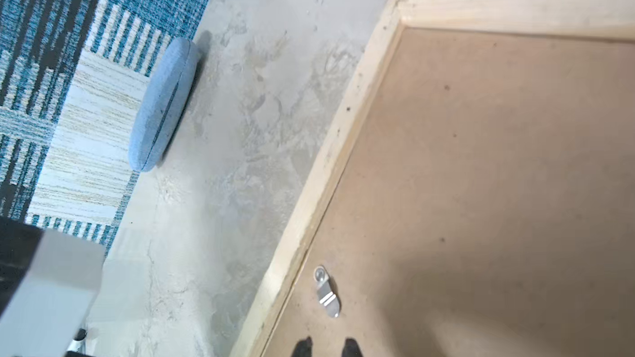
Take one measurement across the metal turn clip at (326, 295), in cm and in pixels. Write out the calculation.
Actual size ~ 2.2 cm
Edge pixels: (316, 269), (335, 317)
Apparent size = sqrt((335 - 316)**2 + (317 - 269)**2) = 52 px
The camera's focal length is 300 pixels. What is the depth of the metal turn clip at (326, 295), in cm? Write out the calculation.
Distance = focal length * actual size / apparent size = 300 * 2.2 / 52 = 12.7 cm
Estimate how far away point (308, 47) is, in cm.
21.0
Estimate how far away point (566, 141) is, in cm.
8.8
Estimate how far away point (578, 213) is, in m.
0.08
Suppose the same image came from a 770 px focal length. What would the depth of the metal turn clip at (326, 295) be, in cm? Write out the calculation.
Distance = focal length * actual size / apparent size = 770 * 2.2 / 52 = 32.6 cm
